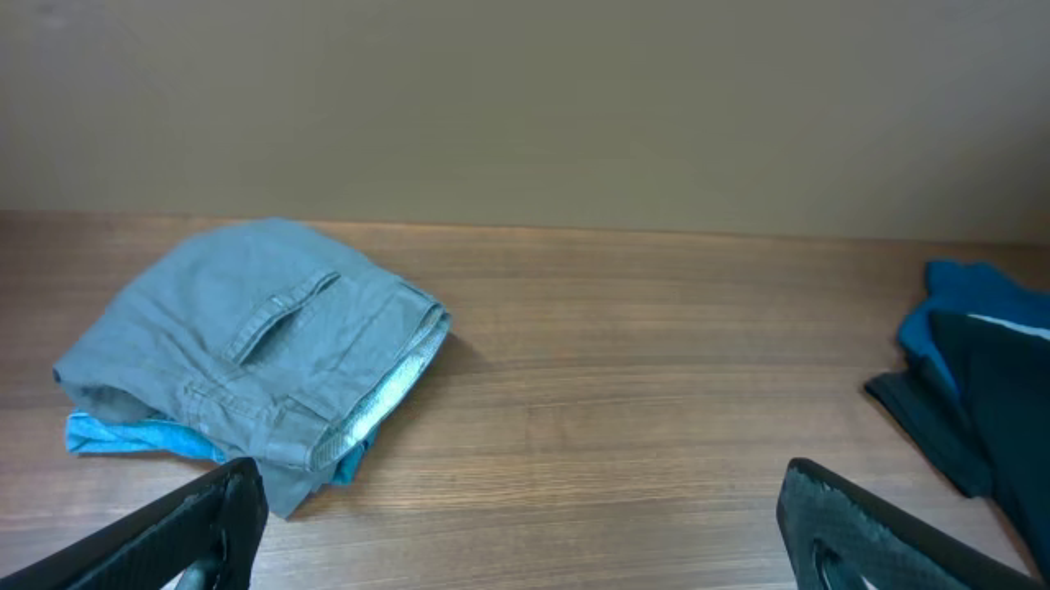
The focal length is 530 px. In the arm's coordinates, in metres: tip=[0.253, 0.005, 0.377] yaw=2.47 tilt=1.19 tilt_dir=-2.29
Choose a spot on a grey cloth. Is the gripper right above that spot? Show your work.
Grey cloth: pixel (268, 341)
Going straight down, the gripper lands: below the picture
Offset right in the picture ≈ -0.193 m
Offset up in the picture ≈ 0.246 m
Picture right, in the arm's axes = (cos(yaw), sin(yaw)) = (cos(2.47), sin(2.47)) = (-0.783, 0.622)
Picture up, in the arm's axes = (-sin(yaw), cos(yaw)) = (-0.622, -0.783)
Move = offset right × picture right + offset up × picture up = -0.193 × (-0.783, 0.622) + 0.246 × (-0.622, -0.783) = (-0.002, -0.313) m
New position = tip + move = (0.253, 0.005) + (-0.002, -0.313) = (0.251, -0.308) m
Length of the move = √((-0.002)² + (-0.313)²) = 0.313 m
Lined up (within 0.02 m)? 0.313 ≥ 0.02, so no
